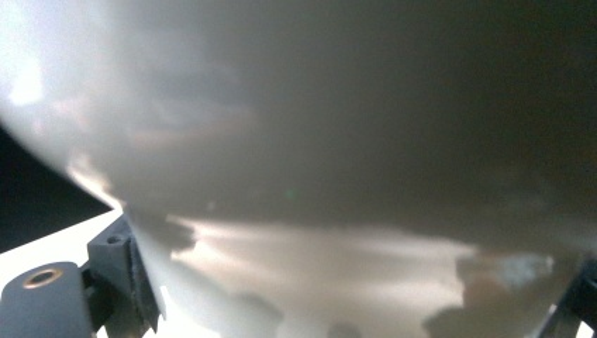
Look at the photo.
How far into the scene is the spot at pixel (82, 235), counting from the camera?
It's 38 cm away.
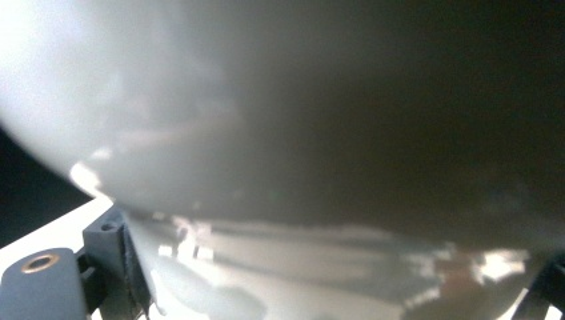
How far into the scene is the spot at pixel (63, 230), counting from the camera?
It's 41 cm away.
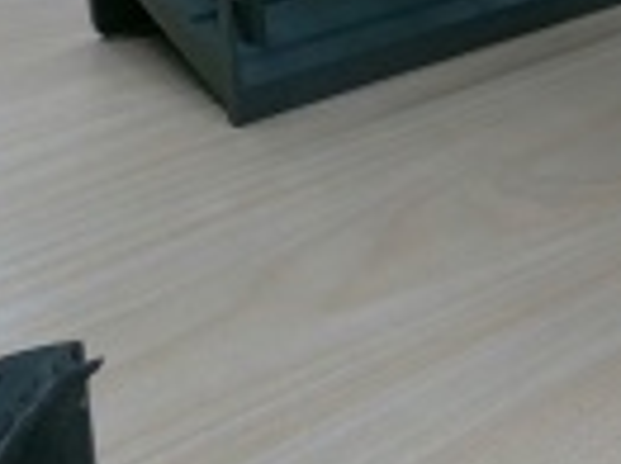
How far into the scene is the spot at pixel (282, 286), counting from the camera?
It's 26 cm away.
